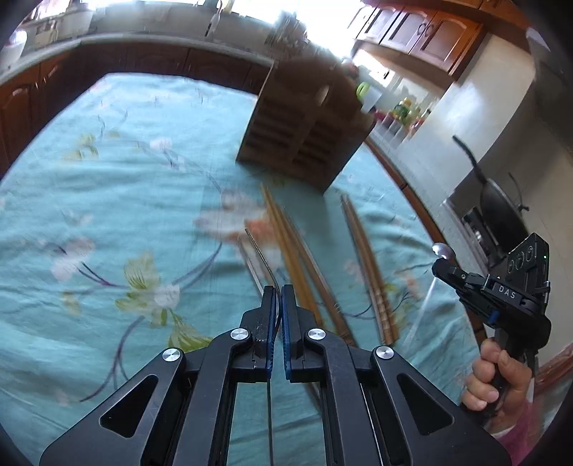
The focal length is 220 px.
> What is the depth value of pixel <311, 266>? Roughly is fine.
roughly 22 centimetres
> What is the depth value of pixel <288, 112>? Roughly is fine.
roughly 23 centimetres
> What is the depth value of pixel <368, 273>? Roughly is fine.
roughly 25 centimetres
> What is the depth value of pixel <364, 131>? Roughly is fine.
roughly 24 centimetres
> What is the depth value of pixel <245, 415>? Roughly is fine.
roughly 11 centimetres
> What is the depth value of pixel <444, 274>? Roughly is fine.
roughly 19 centimetres
